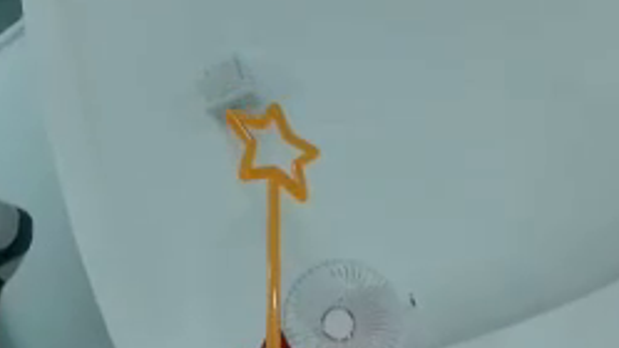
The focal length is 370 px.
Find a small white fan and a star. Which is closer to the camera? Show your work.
Small white fan: pixel (346, 314), depth ≈ 40.9 cm
Star: pixel (269, 120), depth ≈ 60.9 cm
Comparison: 40.9 < 60.9
Closer to the camera: small white fan
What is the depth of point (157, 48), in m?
0.662
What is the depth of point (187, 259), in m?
0.633
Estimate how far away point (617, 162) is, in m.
0.494
